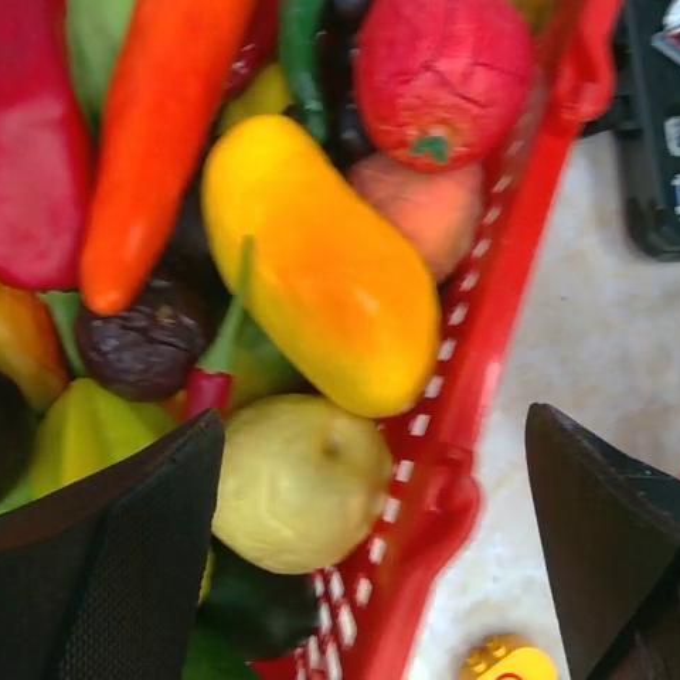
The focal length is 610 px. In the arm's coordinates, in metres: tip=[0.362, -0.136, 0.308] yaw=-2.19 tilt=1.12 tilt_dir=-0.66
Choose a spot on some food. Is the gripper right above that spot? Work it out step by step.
Food: pixel (308, 461)
Going straight down, the gripper lands at: (361, 445)
Offset right in the picture ~ -0.019 m
Offset up in the picture ~ -0.006 m
Picture right, in the arm's axes = (cos(yaw), sin(yaw)) = (cos(-2.19), sin(-2.19)) = (-0.580, -0.814)
Picture up, in the arm's axes = (-sin(yaw), cos(yaw)) = (0.814, -0.580)
Move = offset right * picture right + offset up * picture up = -0.019 * (-0.580, -0.814) + (-0.006) * (0.814, -0.580) = (0.006, 0.019) m
Goal = tip + move = (0.362, -0.136) + (0.006, 0.019) = (0.368, -0.117) m
Length of the move = sqrt(0.006**2 + 0.019**2) = 0.01992 m
Lined up (within 0.02 m)? 0.01992 < 0.02, so yes
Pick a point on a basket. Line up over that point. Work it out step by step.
Basket: pixel (374, 588)
Going straight down, the gripper lands at: (361, 445)
Offset right in the picture ~ 0.004 m
Offset up in the picture ~ -0.047 m
Picture right, in the arm's axes = (cos(yaw), sin(yaw)) = (cos(-2.19), sin(-2.19)) = (-0.580, -0.814)
Picture up, in the arm's axes = (-sin(yaw), cos(yaw)) = (0.814, -0.580)
Move = offset right * picture right + offset up * picture up = 0.004 * (-0.580, -0.814) + (-0.047) * (0.814, -0.580) = (-0.041, 0.024) m
Goal = tip + move = (0.362, -0.136) + (-0.041, 0.024) = (0.321, -0.112) m
Length of the move = sqrt((-0.041)**2 + 0.024**2) = 0.048 m
Already lined up (within 0.02 m)? 0.048 >= 0.02, so no
